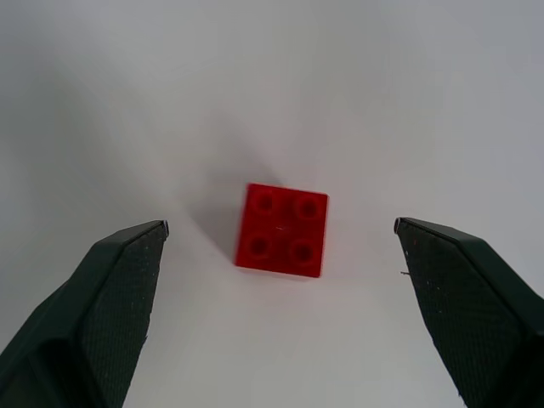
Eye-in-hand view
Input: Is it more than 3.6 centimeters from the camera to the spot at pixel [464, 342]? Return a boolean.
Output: true
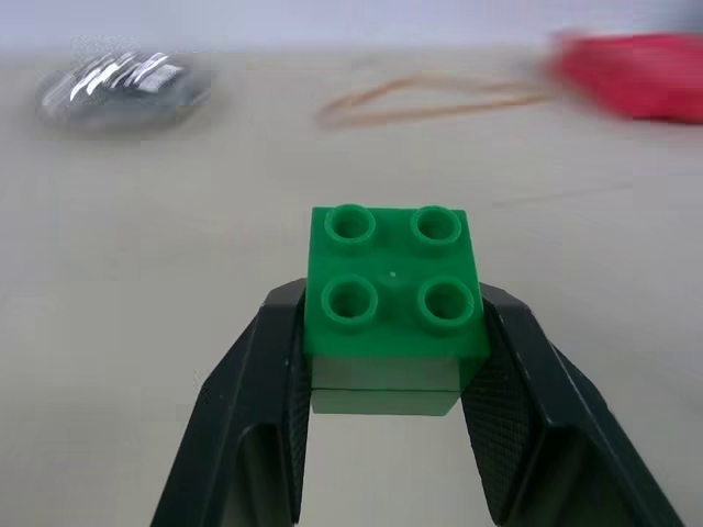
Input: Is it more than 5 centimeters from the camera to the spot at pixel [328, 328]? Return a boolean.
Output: true
